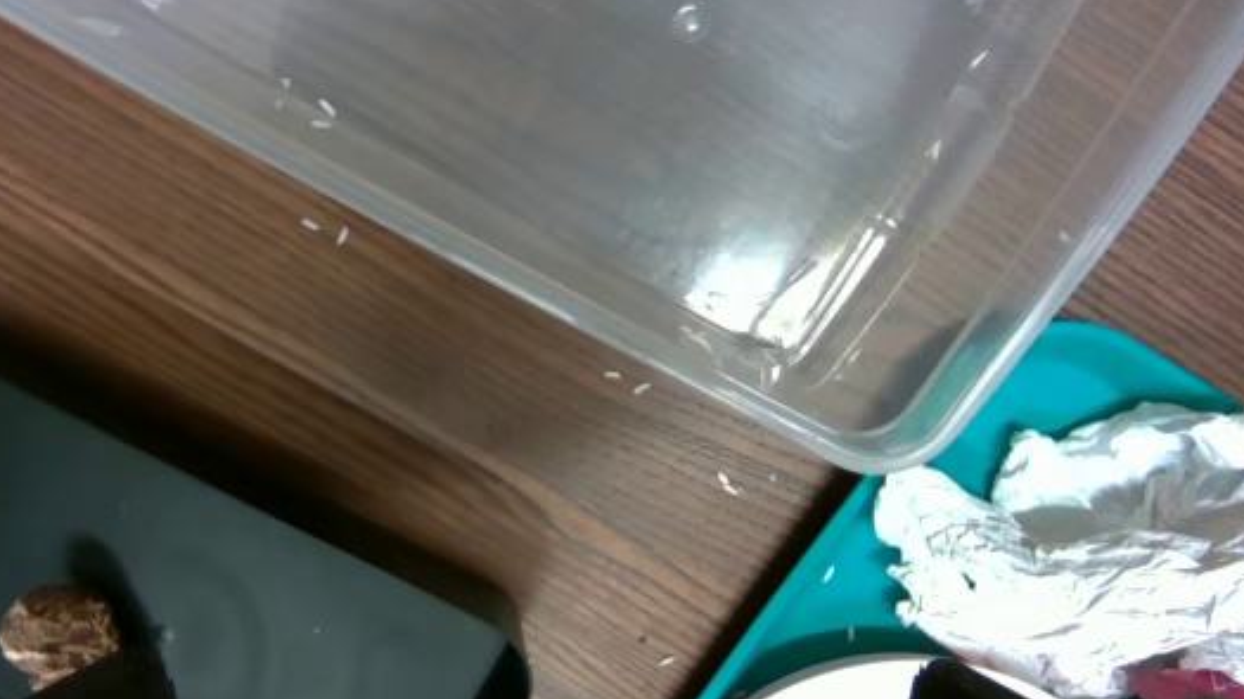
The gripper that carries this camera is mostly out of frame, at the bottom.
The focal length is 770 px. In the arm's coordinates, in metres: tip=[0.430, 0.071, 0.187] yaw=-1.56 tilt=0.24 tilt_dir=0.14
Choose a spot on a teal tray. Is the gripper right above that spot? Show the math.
Teal tray: pixel (1091, 370)
Spot straight below the gripper: (557, 396)
Gap right in the picture ≈ 0.186 m
Gap up in the picture ≈ 0.014 m
Picture right, in the arm's axes = (cos(yaw), sin(yaw)) = (cos(-1.56), sin(-1.56)) = (0.011, -1.000)
Picture up, in the arm's axes = (-sin(yaw), cos(yaw)) = (1.000, 0.011)
Move = gap right × picture right + gap up × picture up = 0.186 × (0.011, -1.000) + 0.014 × (1.000, 0.011) = (0.016, -0.186) m
New position = tip + move = (0.430, 0.071) + (0.016, -0.186) = (0.446, -0.115) m
Distance to move = √(0.016² + (-0.186)²) = 0.187 m
Lined up (within 0.02 m)? 0.187 ≥ 0.02, so no
